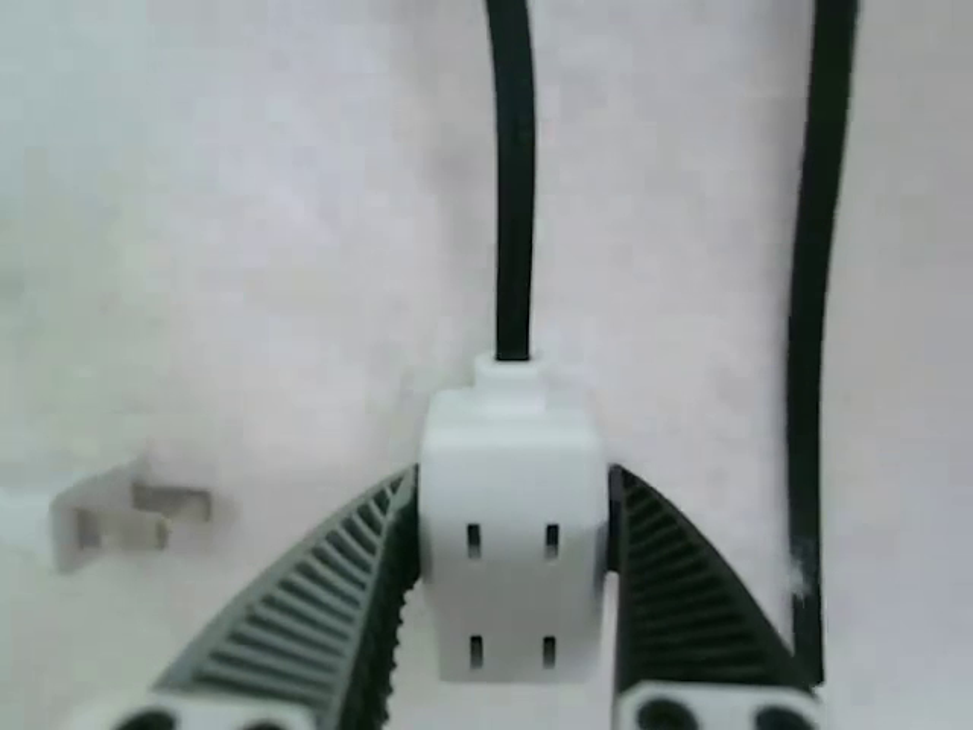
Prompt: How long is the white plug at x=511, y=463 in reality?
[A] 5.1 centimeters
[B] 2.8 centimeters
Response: [A] 5.1 centimeters

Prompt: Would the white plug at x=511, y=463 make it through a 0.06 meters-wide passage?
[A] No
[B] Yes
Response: [B] Yes

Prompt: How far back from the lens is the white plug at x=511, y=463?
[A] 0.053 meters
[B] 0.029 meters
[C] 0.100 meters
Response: [C] 0.100 meters

